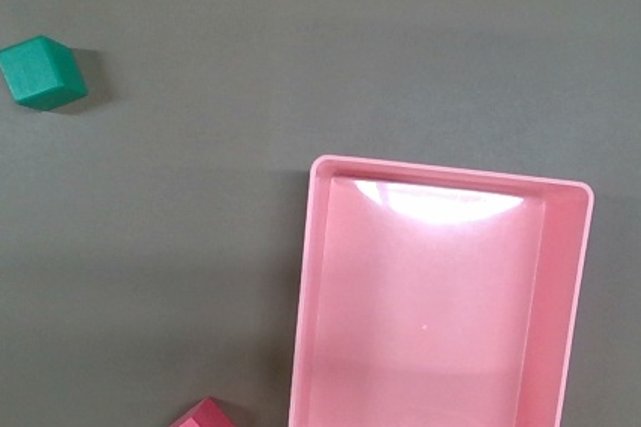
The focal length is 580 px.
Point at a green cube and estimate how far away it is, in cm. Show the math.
Pixel: (41, 72)
Opposite edges: (28, 40), (55, 107)
Size in the image = √((55 − 28)² + (107 − 40)²) = 72 px
Actual size ≈ 6.3 cm
Distance from the camera = focal length × actual size ÷ size in the image = 580 × 6.3 ÷ 72 = 50.8 cm
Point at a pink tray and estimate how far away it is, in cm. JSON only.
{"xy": [443, 277], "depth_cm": 59.6}
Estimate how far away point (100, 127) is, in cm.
58.0
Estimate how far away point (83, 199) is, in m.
0.589
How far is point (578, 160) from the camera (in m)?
0.584
